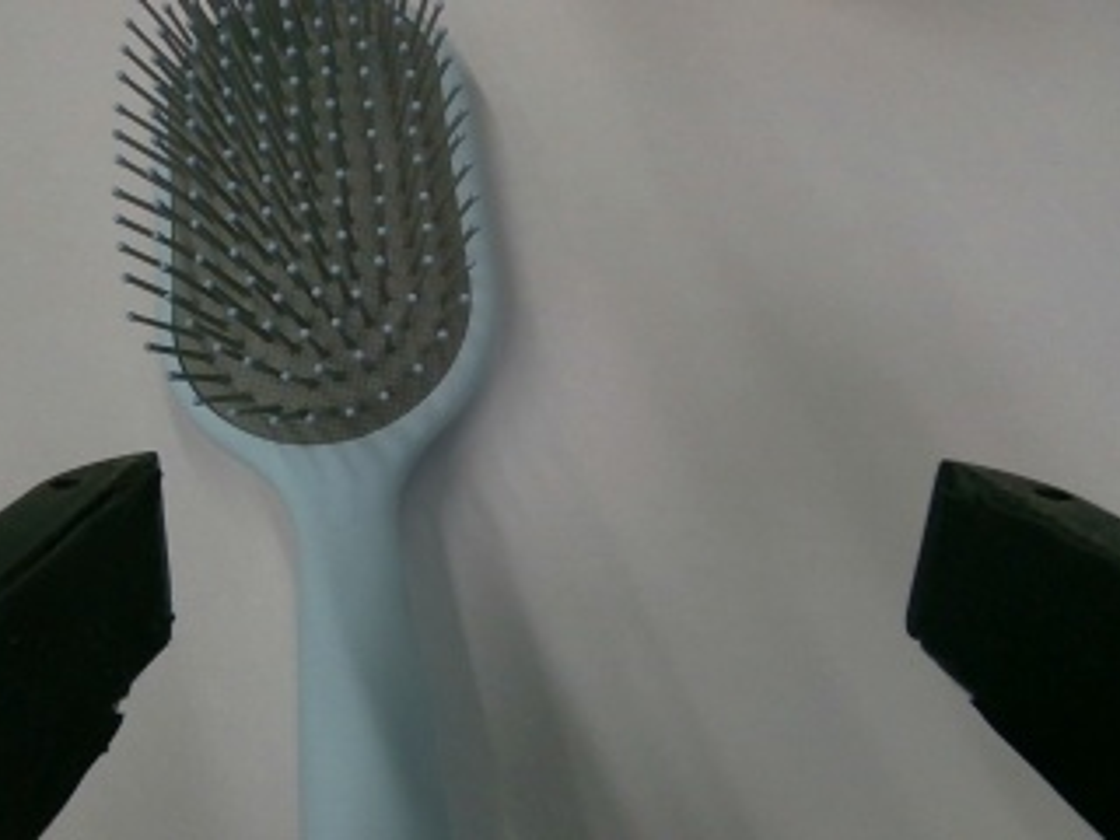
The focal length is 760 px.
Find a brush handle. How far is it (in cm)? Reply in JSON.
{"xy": [372, 768], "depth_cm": 14.0}
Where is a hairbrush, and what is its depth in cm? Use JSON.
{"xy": [306, 246], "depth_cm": 15.5}
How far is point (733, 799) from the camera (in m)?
0.147
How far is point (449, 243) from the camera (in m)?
0.155
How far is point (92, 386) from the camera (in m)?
0.174
